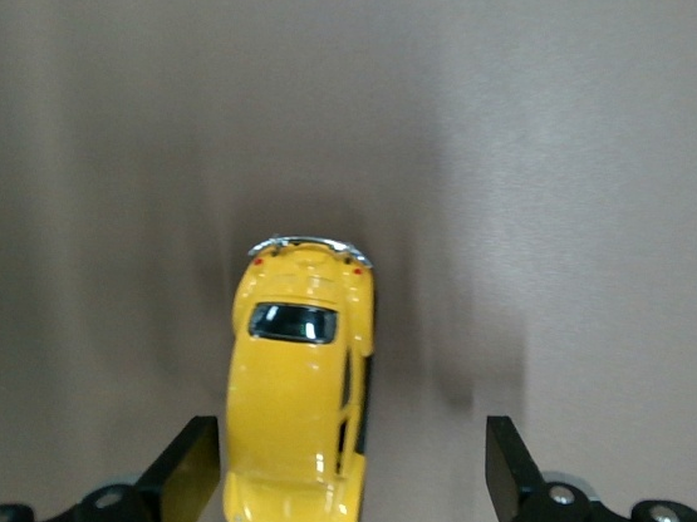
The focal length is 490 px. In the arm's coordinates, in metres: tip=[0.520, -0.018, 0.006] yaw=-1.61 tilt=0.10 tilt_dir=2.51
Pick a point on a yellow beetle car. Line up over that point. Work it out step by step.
Yellow beetle car: at (298, 397)
Where the gripper would land: (352, 429)
Gap right in the picture ≈ -0.011 m
Gap up in the picture ≈ 0.026 m
Picture right, in the arm's axes = (cos(yaw), sin(yaw)) = (cos(-1.61), sin(-1.61)) = (-0.039, -0.999)
Picture up, in the arm's axes = (-sin(yaw), cos(yaw)) = (0.999, -0.039)
Move = gap right × picture right + gap up × picture up = -0.011 × (-0.039, -0.999) + 0.026 × (0.999, -0.039) = (0.026, 0.010) m
Target = tip + move = (0.520, -0.018) + (0.026, 0.010) = (0.546, -0.008) m
Distance to move = √(0.026² + 0.010²) = 0.028 m
Lined up before moving (within 0.02 m)? 0.028 ≥ 0.02, so no
